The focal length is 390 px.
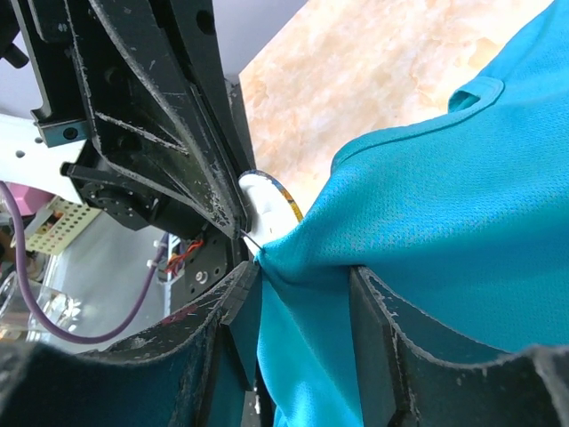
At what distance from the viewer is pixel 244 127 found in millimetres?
519

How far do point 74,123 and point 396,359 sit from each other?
17.0cm

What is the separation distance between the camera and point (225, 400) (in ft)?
0.278

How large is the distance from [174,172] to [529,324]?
0.511 ft

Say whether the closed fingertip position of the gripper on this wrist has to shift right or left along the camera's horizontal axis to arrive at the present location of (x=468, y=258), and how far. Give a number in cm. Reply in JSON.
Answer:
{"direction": "right", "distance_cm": 6.1}

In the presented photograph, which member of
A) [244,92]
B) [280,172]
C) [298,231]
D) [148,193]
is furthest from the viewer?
[244,92]

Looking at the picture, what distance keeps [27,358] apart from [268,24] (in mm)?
648

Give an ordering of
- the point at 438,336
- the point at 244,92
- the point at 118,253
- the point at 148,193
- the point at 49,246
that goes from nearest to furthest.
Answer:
1. the point at 438,336
2. the point at 148,193
3. the point at 244,92
4. the point at 118,253
5. the point at 49,246

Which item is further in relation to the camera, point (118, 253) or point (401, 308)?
point (118, 253)

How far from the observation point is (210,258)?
42.1 cm

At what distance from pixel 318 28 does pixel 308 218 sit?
0.428 m

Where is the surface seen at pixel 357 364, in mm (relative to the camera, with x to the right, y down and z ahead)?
(23, 46, 116)

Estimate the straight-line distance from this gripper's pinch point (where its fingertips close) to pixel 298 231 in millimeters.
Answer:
25

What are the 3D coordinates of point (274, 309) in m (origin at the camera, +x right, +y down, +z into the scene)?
(-0.004, 0.038, 0.152)

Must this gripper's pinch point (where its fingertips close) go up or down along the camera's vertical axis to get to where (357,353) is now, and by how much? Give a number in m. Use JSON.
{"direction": "down", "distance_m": 0.022}

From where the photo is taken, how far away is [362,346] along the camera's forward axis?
0.345 ft

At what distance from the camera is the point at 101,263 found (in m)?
0.657

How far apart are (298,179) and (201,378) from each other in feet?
1.068

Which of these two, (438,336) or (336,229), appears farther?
(336,229)

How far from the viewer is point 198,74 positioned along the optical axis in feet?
0.482

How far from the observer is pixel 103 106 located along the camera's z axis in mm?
165

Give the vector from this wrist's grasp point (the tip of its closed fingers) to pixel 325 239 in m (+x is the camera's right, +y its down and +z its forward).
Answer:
(0.007, -0.012, -0.017)

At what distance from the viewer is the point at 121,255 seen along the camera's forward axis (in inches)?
24.07

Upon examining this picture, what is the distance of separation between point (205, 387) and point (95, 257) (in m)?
0.694

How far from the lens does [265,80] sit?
1.744 feet

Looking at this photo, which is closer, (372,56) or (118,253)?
(372,56)

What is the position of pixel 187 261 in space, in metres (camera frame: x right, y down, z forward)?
(-0.111, 0.056, 0.453)
